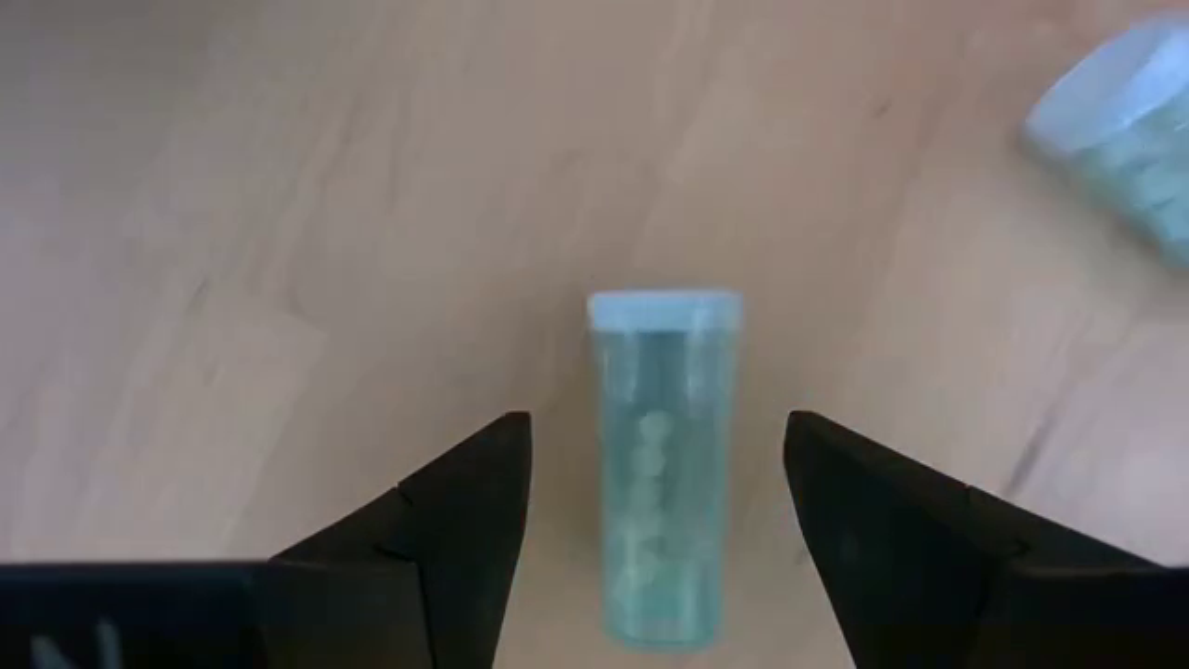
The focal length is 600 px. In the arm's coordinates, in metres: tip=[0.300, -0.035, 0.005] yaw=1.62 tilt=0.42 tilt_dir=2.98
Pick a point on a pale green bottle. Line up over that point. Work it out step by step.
Pale green bottle: pixel (660, 465)
Where the gripper would land: (642, 438)
Error right in the image ≈ 0.004 m
Error up in the image ≈ -0.005 m
Image right, in the arm's axes = (cos(yaw), sin(yaw)) = (cos(1.62), sin(1.62)) = (-0.049, 0.999)
Image up, in the arm's axes = (-sin(yaw), cos(yaw)) = (-0.999, -0.049)
Move = error right × image right + error up × image up = 0.004 × (-0.049, 0.999) + (-0.005) × (-0.999, -0.049) = (0.005, 0.004) m
Target = tip + move = (0.300, -0.035) + (0.005, 0.004) = (0.305, -0.031) m
Distance to move = √(0.005² + 0.004²) = 0.006 m
Lined up before moving (within 0.02 m)? 0.006 < 0.02, so yes
